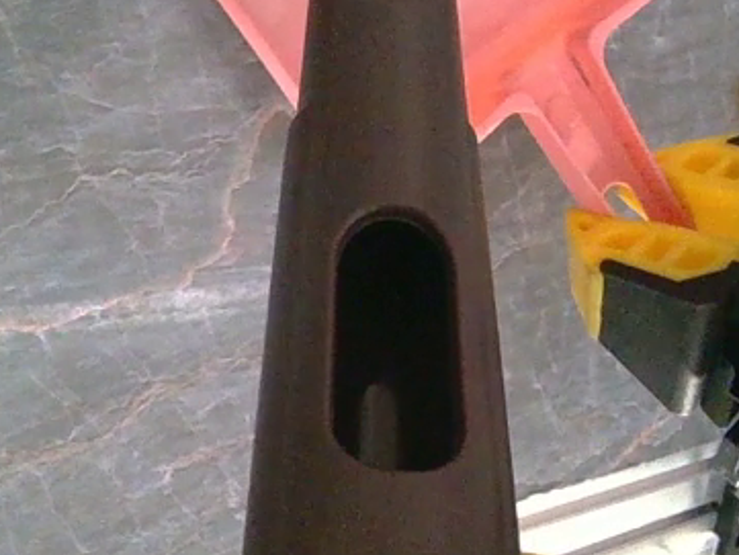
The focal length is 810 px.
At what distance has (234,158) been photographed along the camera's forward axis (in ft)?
0.765

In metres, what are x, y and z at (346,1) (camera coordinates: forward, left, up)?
(0.103, 0.003, 0.035)

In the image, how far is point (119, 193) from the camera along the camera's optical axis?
0.221 metres

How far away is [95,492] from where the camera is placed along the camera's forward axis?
24.8 centimetres

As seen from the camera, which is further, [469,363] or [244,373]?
[244,373]

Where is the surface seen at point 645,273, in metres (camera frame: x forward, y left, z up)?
(0.220, -0.076, 0.001)

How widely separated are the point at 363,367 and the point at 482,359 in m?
0.011

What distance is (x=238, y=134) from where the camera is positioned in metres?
0.231

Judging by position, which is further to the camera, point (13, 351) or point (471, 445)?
point (13, 351)

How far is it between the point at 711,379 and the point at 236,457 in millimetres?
151

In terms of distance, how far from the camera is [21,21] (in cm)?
19.6

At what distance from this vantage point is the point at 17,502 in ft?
0.778

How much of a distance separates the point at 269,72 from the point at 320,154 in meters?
0.149

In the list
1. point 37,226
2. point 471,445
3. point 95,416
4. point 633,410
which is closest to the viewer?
point 471,445

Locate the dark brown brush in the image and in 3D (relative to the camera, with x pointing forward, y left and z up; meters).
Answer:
[379, 300], at (0.080, -0.001, -0.002)

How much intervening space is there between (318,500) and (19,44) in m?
0.172

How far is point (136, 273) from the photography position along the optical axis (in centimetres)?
23.1

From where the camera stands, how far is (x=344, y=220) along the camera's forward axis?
0.269 ft
